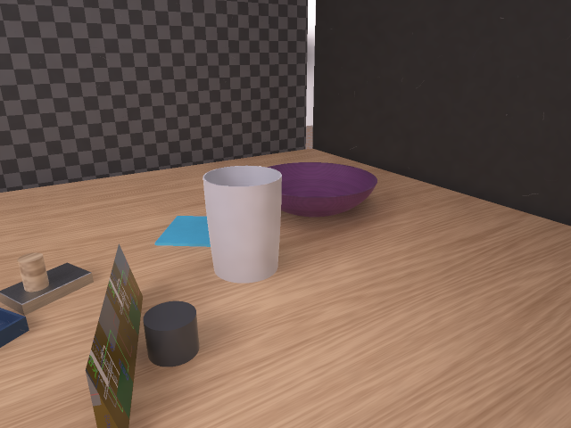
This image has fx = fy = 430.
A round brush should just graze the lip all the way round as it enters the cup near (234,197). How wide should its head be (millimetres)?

67

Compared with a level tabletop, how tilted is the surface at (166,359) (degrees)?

90

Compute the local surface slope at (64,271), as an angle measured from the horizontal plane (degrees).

0

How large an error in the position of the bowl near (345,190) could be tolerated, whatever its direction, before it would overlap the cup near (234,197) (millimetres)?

70

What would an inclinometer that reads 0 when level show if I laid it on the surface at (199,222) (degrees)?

0

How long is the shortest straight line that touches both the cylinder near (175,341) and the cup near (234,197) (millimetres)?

78

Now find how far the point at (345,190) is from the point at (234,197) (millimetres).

276

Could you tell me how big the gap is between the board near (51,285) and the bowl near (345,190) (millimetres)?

208

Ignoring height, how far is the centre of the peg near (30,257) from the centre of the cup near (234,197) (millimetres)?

178

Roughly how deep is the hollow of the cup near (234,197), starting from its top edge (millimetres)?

86

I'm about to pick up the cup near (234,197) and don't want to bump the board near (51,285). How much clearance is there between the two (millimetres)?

106

